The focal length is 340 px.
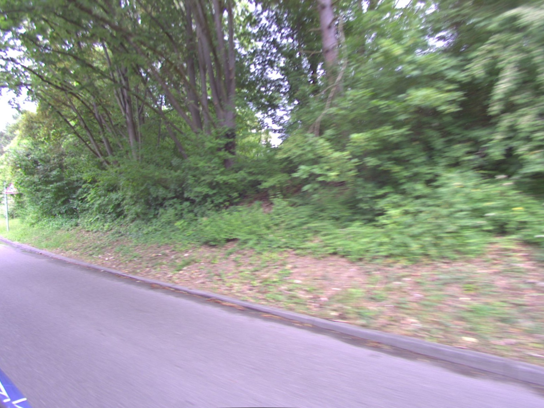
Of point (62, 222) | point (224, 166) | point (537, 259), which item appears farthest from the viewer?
point (62, 222)

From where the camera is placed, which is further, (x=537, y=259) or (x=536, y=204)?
(x=536, y=204)

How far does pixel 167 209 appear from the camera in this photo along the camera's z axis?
36.1ft

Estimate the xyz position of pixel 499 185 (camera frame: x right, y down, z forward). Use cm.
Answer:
(322, -26, 492)

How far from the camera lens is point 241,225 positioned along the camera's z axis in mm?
7550

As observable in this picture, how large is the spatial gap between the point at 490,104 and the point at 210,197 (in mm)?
6672

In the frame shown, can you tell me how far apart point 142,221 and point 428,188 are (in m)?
9.23

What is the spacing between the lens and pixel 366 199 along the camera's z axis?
6777 millimetres

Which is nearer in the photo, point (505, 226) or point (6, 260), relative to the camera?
point (505, 226)

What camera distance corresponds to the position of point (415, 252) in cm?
505

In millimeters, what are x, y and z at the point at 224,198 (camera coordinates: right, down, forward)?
(-1300, -154, 9257)

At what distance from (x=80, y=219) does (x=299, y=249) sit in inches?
569

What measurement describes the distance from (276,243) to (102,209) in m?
10.1

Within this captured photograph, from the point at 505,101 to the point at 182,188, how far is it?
329 inches

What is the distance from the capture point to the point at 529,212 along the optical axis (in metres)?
4.64

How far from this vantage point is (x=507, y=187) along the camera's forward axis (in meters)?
4.89

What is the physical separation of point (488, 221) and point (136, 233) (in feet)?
30.9

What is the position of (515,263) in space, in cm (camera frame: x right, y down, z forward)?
(303, 72, 433)

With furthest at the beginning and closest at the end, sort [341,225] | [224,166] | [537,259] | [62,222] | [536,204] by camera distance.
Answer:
[62,222], [224,166], [341,225], [536,204], [537,259]

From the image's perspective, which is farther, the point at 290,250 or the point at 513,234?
the point at 290,250

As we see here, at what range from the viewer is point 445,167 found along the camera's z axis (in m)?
5.66

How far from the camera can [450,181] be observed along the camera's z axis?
20.0 feet

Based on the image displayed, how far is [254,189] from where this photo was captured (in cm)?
1056
